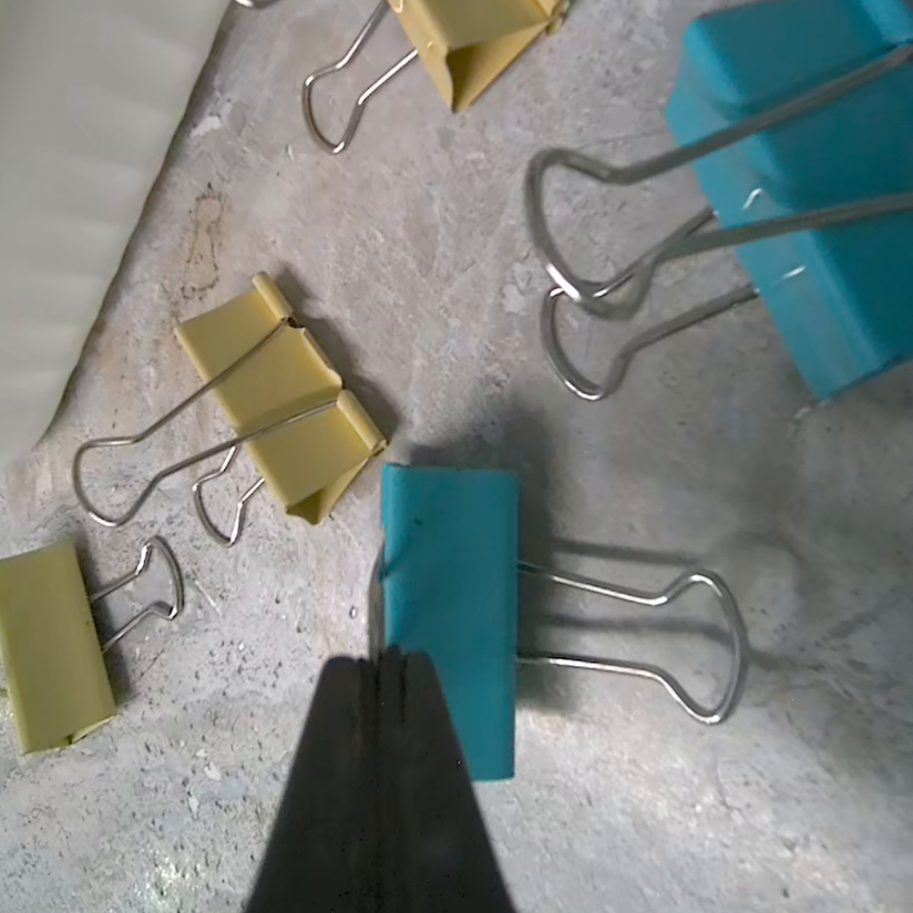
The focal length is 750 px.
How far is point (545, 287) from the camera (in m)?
0.140
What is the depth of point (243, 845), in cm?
18.2
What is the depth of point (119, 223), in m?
0.194
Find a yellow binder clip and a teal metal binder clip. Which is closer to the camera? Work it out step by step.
Yellow binder clip: pixel (270, 377), depth ≈ 16.6 cm
Teal metal binder clip: pixel (448, 566), depth ≈ 13.1 cm
Comparison: 13.1 < 16.6
Closer to the camera: teal metal binder clip
